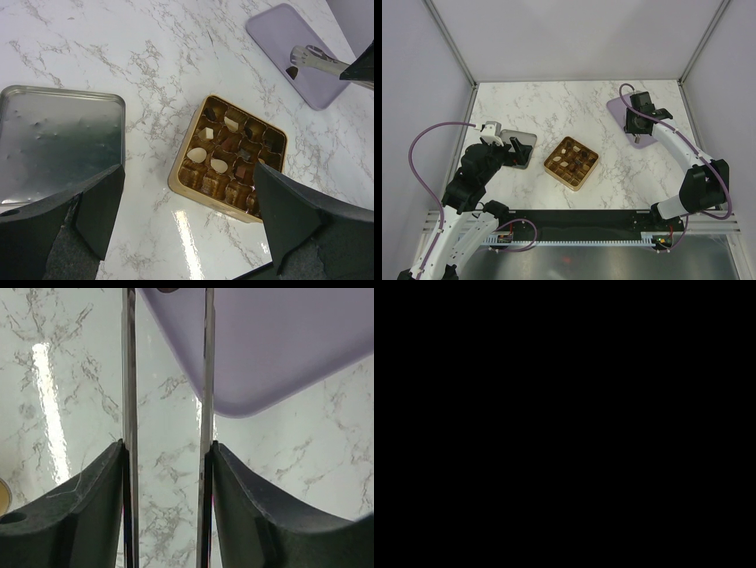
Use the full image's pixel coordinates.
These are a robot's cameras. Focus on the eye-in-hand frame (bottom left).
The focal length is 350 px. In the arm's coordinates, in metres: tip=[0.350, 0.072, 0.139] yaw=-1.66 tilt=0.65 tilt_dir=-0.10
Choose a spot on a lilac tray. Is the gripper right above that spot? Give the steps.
Lilac tray: at (316, 294)
Going straight down, the gripper lands at: (166, 394)
Offset right in the picture ~ 0.110 m
Offset up in the picture ~ 0.075 m
Picture right, in the arm's axes = (cos(yaw), sin(yaw)) = (cos(-1.66), sin(-1.66)) = (-0.089, -0.996)
Picture up, in the arm's axes = (-sin(yaw), cos(yaw)) = (0.996, -0.089)
Move = offset right * picture right + offset up * picture up = 0.110 * (-0.089, -0.996) + 0.075 * (0.996, -0.089) = (0.065, -0.116) m
Goal = tip + move = (0.350, 0.072) + (0.065, -0.116) = (0.415, -0.044) m
Distance to move = sqrt(0.065**2 + (-0.116)**2) = 0.133 m
Lined up (within 0.02 m)? 0.133 >= 0.02, so no
